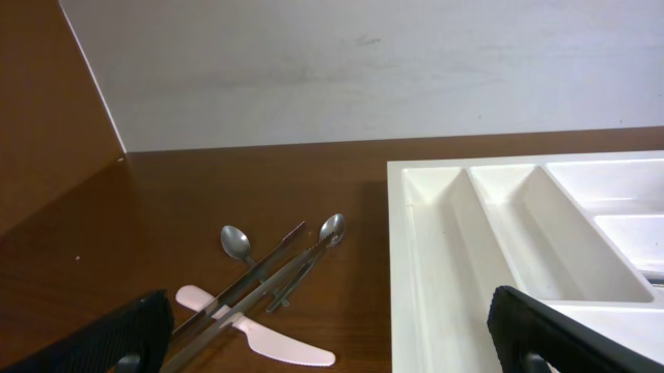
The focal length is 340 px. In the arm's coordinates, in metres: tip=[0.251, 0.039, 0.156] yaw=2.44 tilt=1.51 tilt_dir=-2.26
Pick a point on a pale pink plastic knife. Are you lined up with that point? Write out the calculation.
Pale pink plastic knife: pixel (271, 343)
Where the gripper would land if lowered straight down: below the image
Gap right in the image ~ -0.068 m
Gap up in the image ~ 0.109 m
Image right, in the arm's axes = (cos(yaw), sin(yaw)) = (cos(2.44), sin(2.44)) = (-0.764, 0.645)
Image up, in the arm's axes = (-sin(yaw), cos(yaw)) = (-0.645, -0.764)
Move = gap right * image right + gap up * image up = -0.068 * (-0.764, 0.645) + 0.109 * (-0.645, -0.764) = (-0.018, -0.127) m
Target = tip + move = (0.251, 0.039) + (-0.018, -0.127) = (0.233, -0.088) m
Length of the move = sqrt((-0.018)**2 + (-0.127)**2) = 0.128 m
Lined up (within 0.02 m)? 0.128 >= 0.02, so no
